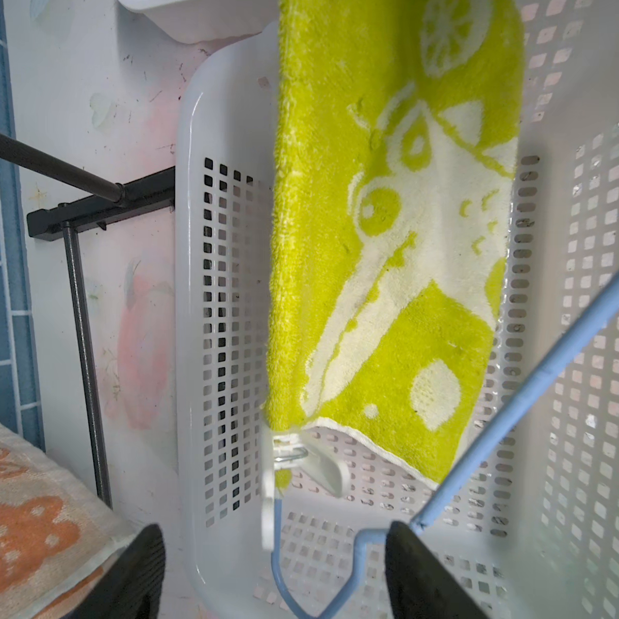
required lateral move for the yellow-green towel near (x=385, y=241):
Right.
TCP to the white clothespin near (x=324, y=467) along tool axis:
15.1 centimetres.
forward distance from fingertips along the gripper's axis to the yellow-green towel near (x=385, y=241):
14.9 centimetres.
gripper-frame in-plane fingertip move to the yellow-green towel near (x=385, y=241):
6.7 centimetres to the right / 3.8 centimetres up.
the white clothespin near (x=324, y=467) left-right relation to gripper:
Right.
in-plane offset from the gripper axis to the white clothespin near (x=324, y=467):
4.2 centimetres to the right / 14.0 centimetres down.
